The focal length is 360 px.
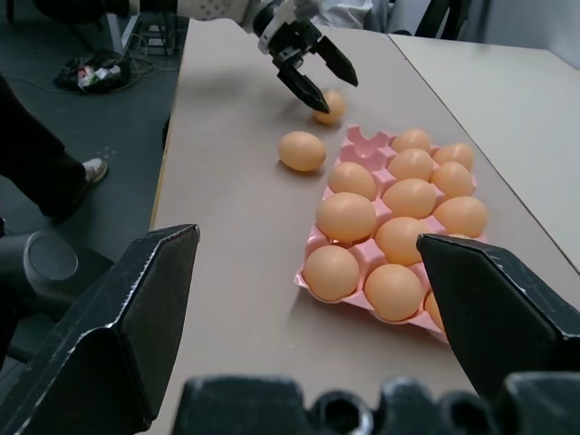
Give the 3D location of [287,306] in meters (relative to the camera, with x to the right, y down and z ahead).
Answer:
(0.001, 0.068, 0.265)

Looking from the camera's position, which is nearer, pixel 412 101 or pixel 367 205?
pixel 367 205

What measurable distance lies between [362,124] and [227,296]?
0.296m

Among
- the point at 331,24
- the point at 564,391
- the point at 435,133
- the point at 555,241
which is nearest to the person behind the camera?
the point at 564,391

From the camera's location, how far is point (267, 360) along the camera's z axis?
0.772ft

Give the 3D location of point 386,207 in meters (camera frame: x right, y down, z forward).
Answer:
(0.085, -0.007, 0.303)

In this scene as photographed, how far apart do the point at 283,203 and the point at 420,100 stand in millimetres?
321

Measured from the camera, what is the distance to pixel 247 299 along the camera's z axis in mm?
265

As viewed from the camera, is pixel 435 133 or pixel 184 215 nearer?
pixel 184 215

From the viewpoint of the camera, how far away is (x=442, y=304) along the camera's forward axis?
0.091m

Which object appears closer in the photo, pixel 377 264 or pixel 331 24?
pixel 377 264

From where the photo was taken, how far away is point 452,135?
46.7 cm

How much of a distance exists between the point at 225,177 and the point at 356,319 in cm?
18.6

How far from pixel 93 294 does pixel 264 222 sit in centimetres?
26.0

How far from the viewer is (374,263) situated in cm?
26.5

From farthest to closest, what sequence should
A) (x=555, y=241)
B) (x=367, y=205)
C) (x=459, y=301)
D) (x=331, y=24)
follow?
(x=331, y=24) → (x=555, y=241) → (x=367, y=205) → (x=459, y=301)

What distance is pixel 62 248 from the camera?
0.414m

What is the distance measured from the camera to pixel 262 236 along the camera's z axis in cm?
31.0

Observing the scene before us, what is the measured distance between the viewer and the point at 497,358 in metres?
0.070

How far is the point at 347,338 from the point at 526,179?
0.315 meters

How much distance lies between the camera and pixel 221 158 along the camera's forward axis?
1.235 feet

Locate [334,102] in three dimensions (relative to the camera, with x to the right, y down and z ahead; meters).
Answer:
(0.058, -0.134, 0.425)

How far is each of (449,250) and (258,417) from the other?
6.3 cm
